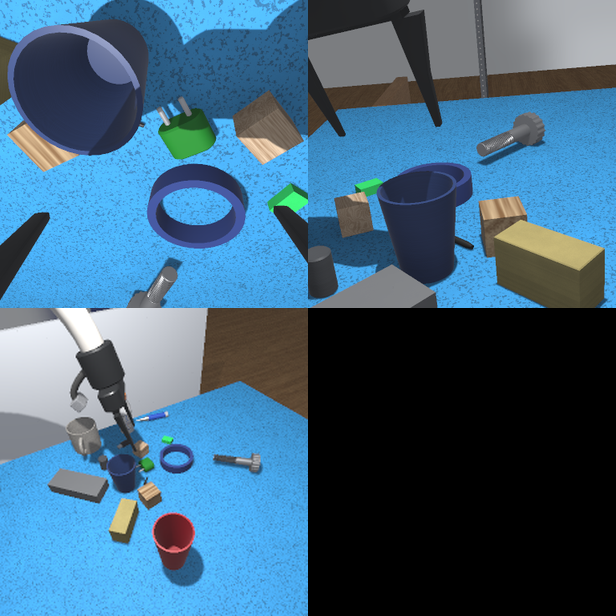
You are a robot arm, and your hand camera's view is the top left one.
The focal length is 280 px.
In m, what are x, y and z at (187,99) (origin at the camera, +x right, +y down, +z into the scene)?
(0.027, -0.044, 0.221)

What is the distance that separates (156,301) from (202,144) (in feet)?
0.767

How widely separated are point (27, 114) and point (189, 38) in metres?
0.119

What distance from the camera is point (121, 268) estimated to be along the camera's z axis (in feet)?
1.219

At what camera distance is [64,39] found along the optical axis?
0.162m

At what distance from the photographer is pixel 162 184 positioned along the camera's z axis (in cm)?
25.1

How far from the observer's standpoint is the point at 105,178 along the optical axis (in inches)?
11.08

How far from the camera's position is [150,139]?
247 millimetres

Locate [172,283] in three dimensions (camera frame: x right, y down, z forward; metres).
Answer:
(0.021, 0.151, 0.319)

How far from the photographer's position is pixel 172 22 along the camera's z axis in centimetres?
19.1

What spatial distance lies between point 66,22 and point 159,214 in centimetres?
18.9

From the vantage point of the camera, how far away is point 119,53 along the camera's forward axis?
126 mm

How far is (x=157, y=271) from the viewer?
0.364 meters

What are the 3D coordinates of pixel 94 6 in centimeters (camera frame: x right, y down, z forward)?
(-4.0, -10.1, 19.2)

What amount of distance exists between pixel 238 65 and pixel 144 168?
0.126m

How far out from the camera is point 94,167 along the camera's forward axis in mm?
276
